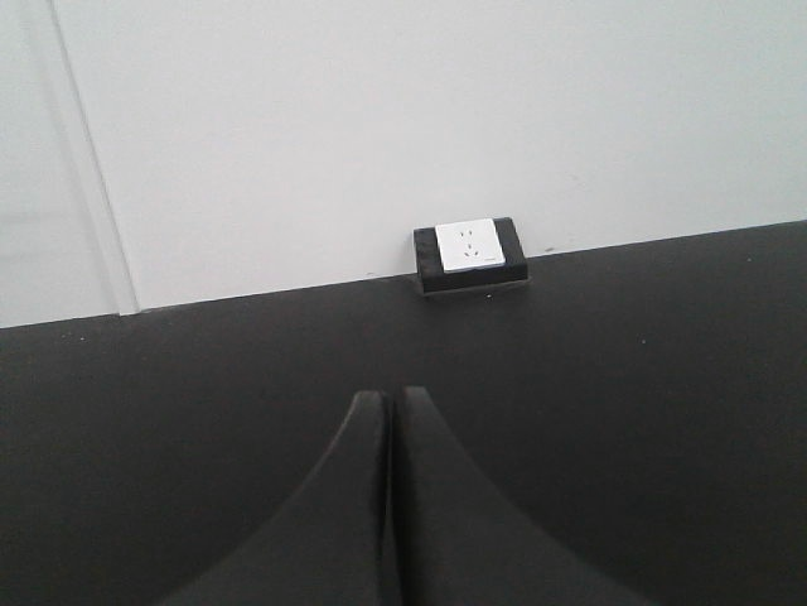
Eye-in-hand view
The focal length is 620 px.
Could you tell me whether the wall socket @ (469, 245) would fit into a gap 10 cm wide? yes
